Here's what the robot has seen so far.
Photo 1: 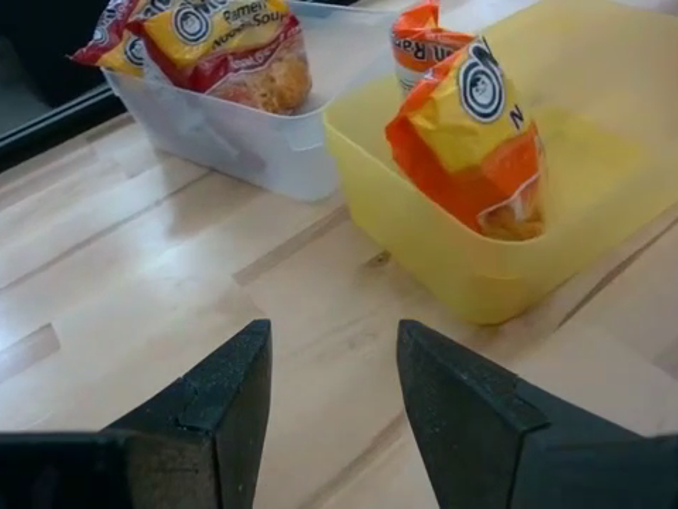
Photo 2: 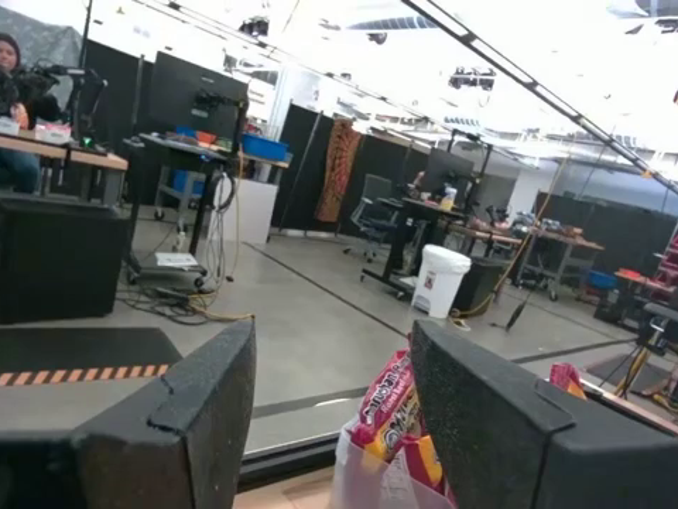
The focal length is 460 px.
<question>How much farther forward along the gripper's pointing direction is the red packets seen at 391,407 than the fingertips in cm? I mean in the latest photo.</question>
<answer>20.3 cm</answer>
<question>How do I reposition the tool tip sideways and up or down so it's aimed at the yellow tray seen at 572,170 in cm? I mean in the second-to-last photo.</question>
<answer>Right: 15.3 cm / up: 1.3 cm</answer>
